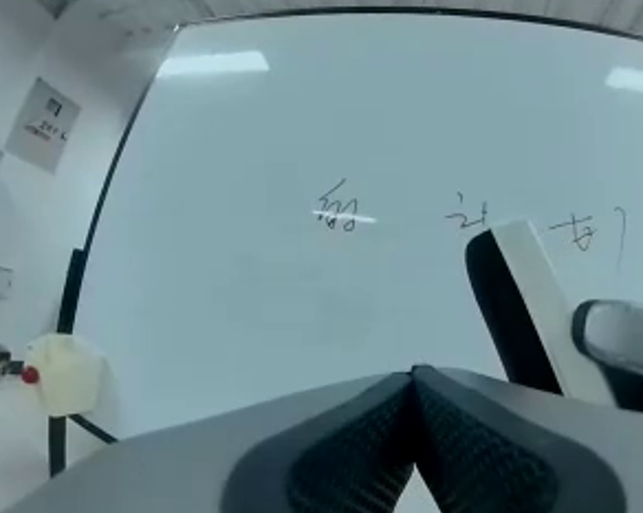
Prompt: Kindly provide the distance between the eraser @ (525, 313) and the whiteboard @ (426, 225).
Response: About 32.7 centimetres.

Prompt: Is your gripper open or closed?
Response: My gripper looks closed, with its fingertips touching.

Prompt: So how far is the spot at (630, 197) from the spot at (221, 388)?
Response: Somewhere around 67.7 centimetres.

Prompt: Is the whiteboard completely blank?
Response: No, it has writing on it.

Prompt: Let me know the depth of the spot at (630, 197).
Response: It's roughly 34.3 centimetres from the lens.

Prompt: Which is nearer to us in this shot, the whiteboard @ (426, 225) or the spot at (126, 293)?
Response: Should be the whiteboard @ (426, 225).

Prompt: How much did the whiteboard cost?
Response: I can't tell from the photo.

